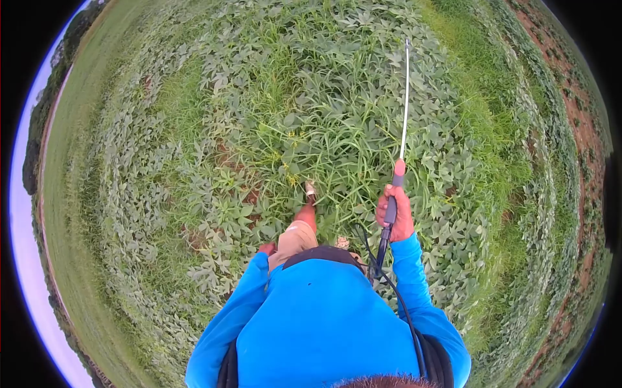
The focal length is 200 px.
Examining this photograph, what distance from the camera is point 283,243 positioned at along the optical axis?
27.75 inches

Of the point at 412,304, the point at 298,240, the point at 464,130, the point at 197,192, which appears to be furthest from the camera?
the point at 197,192

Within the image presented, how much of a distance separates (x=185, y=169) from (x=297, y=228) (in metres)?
1.050

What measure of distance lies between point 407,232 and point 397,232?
0.024 metres

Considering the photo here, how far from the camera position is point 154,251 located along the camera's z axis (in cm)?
132.2

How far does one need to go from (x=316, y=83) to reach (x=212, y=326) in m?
1.185

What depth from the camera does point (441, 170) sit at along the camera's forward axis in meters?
0.966

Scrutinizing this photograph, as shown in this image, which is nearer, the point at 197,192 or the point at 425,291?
the point at 425,291

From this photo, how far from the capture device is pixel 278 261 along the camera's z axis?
2.099 feet

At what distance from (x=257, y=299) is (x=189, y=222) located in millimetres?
1056

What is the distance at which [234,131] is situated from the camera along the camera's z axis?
109.2 cm

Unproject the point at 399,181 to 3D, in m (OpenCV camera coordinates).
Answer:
(0.172, -0.044, 0.379)

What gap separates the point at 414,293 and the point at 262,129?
1.097 meters

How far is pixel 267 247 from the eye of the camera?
69.3cm

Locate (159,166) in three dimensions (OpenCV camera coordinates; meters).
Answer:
(-1.327, -0.309, 1.291)

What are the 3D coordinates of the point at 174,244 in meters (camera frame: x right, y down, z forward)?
(-1.125, 0.336, 1.268)

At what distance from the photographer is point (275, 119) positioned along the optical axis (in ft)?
3.136

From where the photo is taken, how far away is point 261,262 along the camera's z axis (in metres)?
0.631

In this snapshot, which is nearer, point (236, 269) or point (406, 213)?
point (406, 213)

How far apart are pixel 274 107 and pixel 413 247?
1.040m

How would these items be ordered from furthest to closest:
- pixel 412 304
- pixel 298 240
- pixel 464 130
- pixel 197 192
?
pixel 197 192 → pixel 464 130 → pixel 298 240 → pixel 412 304

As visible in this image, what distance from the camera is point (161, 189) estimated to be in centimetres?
131.2
